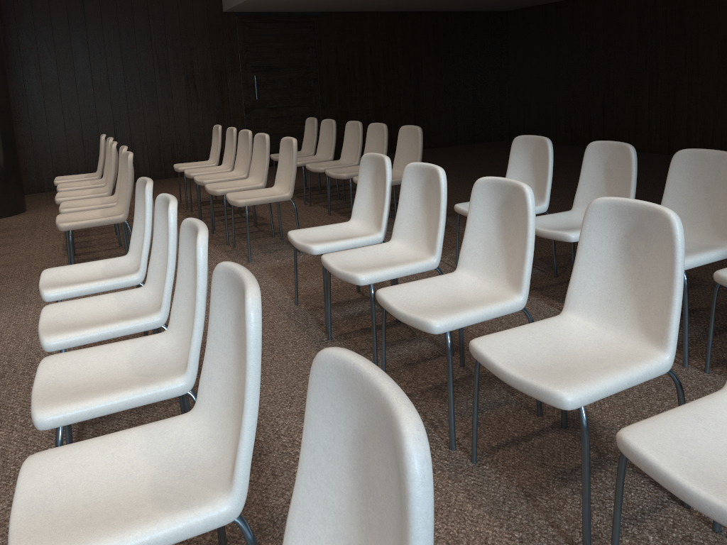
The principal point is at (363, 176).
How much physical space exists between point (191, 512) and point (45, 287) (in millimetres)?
1905

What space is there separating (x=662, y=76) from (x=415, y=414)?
9.38 m

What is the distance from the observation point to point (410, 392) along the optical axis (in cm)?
265

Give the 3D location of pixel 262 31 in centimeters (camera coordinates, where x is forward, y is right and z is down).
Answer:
(986, -160, -230)

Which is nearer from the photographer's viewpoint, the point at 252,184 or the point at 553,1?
the point at 252,184

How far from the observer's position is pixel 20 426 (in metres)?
2.55

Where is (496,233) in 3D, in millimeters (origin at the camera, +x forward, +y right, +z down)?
(2593, 555, 239)

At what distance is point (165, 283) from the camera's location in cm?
239

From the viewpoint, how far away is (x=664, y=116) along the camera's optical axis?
29.6 ft

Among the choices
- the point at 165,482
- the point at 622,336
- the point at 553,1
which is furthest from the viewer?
the point at 553,1

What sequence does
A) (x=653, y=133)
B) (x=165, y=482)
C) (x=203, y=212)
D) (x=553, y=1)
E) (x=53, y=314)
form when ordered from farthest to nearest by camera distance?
(x=553, y=1) → (x=653, y=133) → (x=203, y=212) → (x=53, y=314) → (x=165, y=482)

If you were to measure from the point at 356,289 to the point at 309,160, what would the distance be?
3.29 meters

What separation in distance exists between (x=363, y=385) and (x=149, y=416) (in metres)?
1.99

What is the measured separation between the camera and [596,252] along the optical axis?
2.12 meters

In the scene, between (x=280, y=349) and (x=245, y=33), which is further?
(x=245, y=33)

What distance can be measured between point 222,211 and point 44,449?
4.43m

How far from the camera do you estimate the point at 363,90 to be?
10.7m

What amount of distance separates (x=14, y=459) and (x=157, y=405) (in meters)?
0.55

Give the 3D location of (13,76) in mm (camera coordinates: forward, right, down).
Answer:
(8391, -4715, -1351)

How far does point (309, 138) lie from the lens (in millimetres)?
7742

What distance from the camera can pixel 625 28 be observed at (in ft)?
31.0

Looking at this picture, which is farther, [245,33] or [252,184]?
[245,33]

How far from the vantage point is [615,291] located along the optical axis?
6.76 ft
